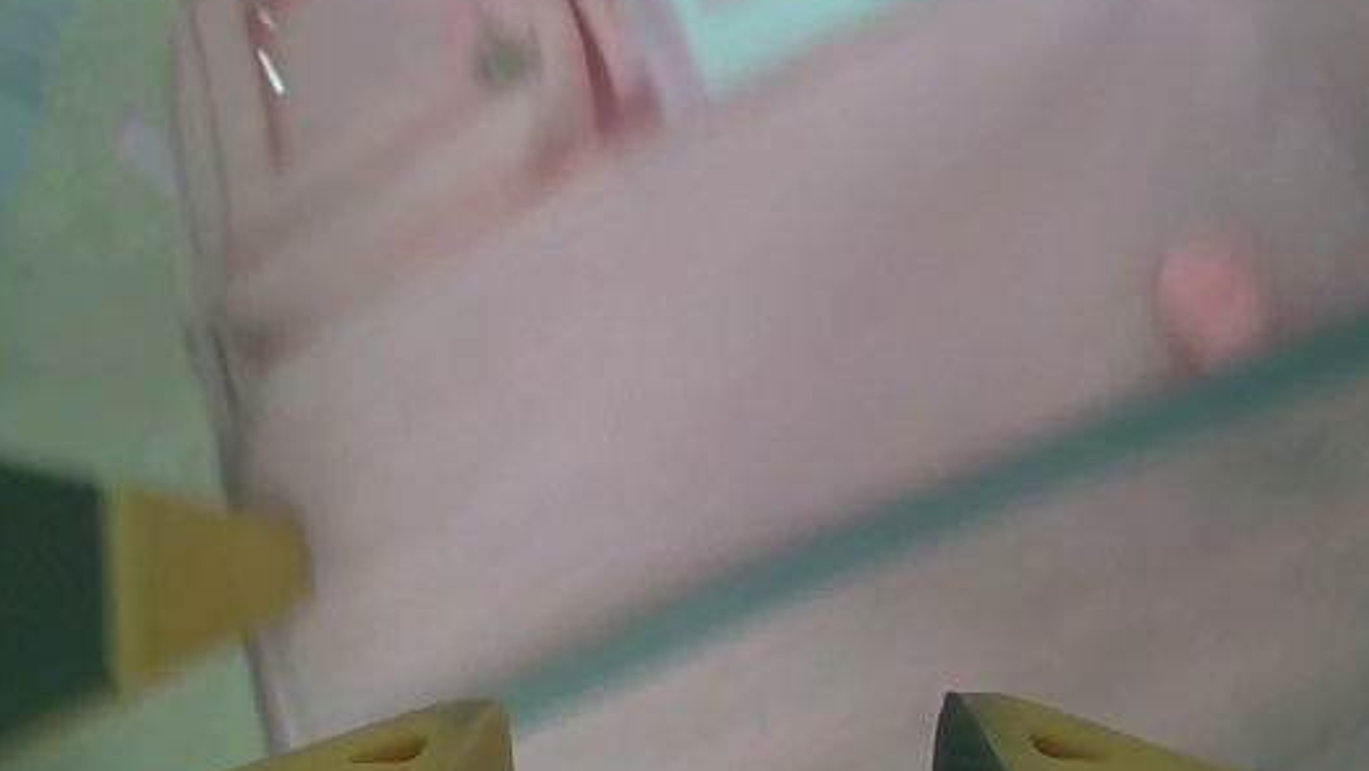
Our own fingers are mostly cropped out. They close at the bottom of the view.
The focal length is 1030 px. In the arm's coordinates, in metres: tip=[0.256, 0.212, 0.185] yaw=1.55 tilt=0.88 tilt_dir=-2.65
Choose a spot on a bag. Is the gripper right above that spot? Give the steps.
Bag: at (837, 236)
Going straight down, the gripper lands at: (1029, 704)
Error right in the image ≈ -0.031 m
Error up in the image ≈ 0.090 m
Image right, in the arm's axes = (cos(yaw), sin(yaw)) = (cos(1.55), sin(1.55)) = (0.021, 1.000)
Image up, in the arm's axes = (-sin(yaw), cos(yaw)) = (-1.000, 0.021)
Move = error right · image right + error up · image up = -0.031 · (0.021, 1.000) + 0.090 · (-1.000, 0.021) = (-0.091, -0.029) m
Target = tip + move = (0.256, 0.212) + (-0.091, -0.029) = (0.165, 0.183) m
Length of the move = √((-0.091)² + (-0.029)²) = 0.096 m
Lined up (within 0.02 m)? 0.096 ≥ 0.02, so no
